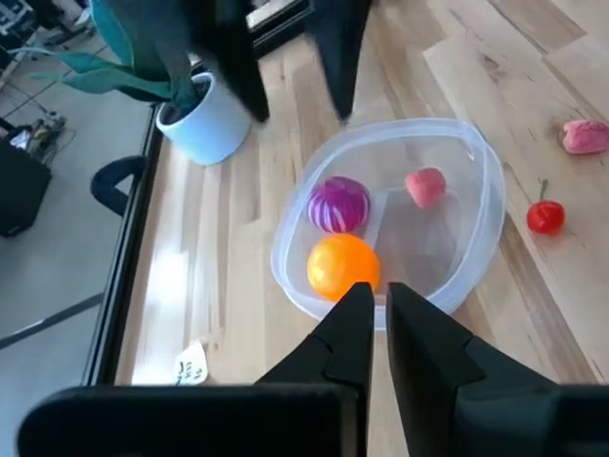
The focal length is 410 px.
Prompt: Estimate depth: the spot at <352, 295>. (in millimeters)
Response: Depth: 96 mm.

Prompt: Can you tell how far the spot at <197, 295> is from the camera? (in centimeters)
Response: Roughly 42.2 cm.

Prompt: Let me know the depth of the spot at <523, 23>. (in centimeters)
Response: About 38.1 cm from the camera.

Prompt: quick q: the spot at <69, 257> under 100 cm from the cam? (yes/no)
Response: no

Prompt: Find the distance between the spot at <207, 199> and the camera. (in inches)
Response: I'd estimate 20.0 in.

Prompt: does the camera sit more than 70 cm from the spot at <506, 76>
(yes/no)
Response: no

